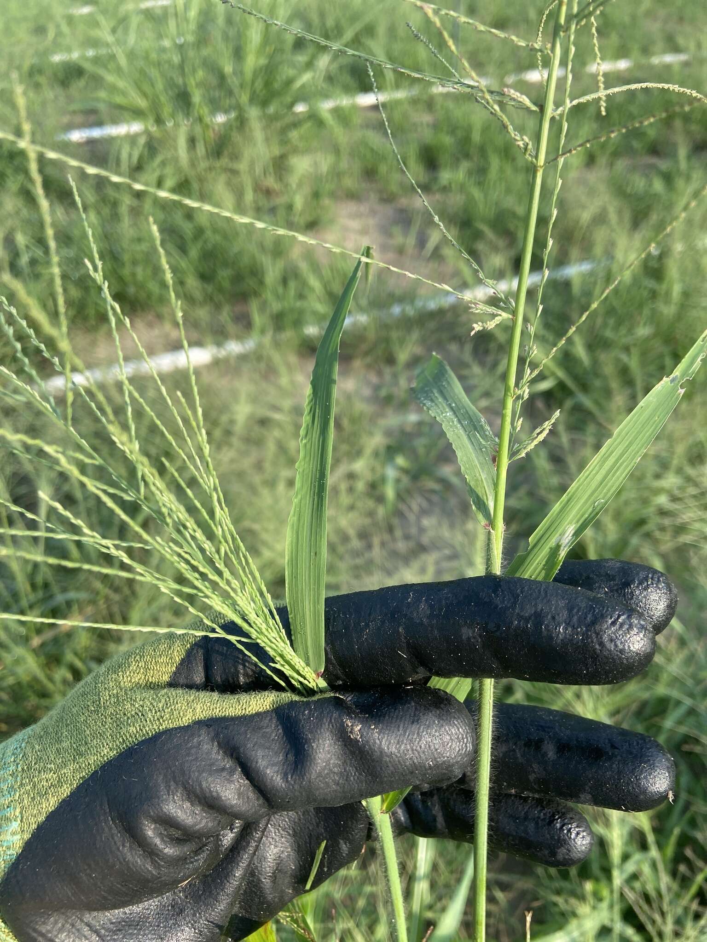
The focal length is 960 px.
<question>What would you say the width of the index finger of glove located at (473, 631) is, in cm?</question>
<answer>2.0 cm</answer>
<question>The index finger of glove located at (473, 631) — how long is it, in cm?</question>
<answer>9.9 cm</answer>
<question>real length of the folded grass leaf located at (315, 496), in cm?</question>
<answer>8.5 cm</answer>
